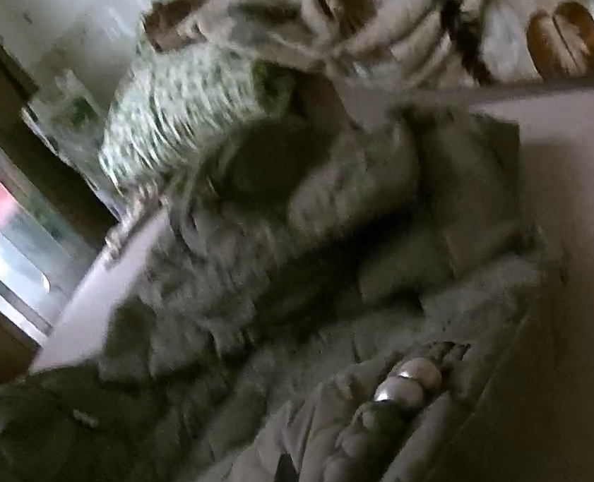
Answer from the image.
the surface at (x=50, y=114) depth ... 107.2 centimeters
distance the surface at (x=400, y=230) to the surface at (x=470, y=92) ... 40.0 centimeters
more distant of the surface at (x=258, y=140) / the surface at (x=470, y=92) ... the surface at (x=470, y=92)
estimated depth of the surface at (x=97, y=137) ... 116.8 centimeters
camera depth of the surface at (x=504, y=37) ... 52.0 centimeters
